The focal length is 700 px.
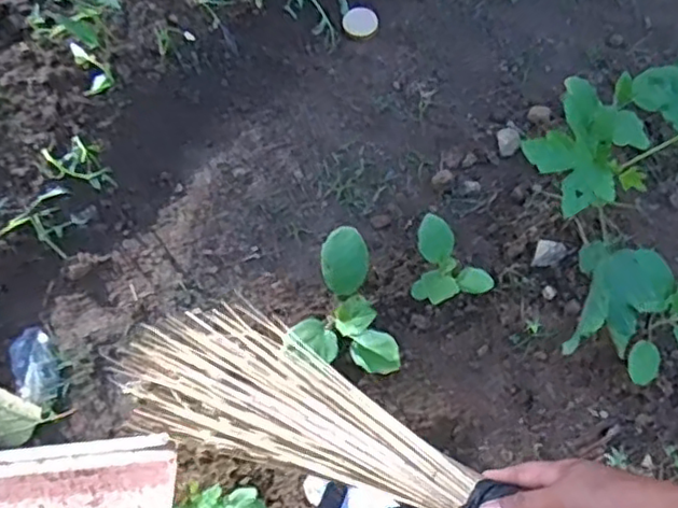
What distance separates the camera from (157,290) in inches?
51.46

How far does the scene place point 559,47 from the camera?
4.723 ft

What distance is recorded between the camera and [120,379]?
4.121 feet

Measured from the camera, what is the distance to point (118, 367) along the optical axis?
1260 millimetres

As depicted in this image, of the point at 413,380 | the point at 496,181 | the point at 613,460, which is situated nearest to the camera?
the point at 613,460

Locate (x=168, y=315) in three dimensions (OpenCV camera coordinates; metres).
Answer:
(-0.305, 0.112, 1.290)

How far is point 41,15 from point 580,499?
4.477 ft

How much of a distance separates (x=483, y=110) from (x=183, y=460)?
2.852 feet

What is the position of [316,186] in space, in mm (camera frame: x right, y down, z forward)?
(-41, -128, 1340)

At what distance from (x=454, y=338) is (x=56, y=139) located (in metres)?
0.806

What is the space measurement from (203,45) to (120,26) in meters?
0.164

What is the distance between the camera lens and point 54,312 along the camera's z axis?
1290mm

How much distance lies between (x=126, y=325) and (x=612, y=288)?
845 millimetres

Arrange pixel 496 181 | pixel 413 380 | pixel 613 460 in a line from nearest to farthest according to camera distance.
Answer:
pixel 613 460 → pixel 413 380 → pixel 496 181

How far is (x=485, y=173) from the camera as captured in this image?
4.384 feet

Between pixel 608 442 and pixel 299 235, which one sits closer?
pixel 608 442

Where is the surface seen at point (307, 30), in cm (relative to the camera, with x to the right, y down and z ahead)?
(-6.1, -45.4, 144.0)

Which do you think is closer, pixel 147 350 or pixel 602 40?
pixel 147 350

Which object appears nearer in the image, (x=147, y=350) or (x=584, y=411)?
(x=584, y=411)

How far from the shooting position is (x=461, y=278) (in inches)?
46.59

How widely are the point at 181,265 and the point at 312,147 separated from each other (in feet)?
1.092

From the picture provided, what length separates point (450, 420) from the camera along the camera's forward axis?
3.810 feet

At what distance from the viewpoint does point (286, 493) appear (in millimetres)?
1149
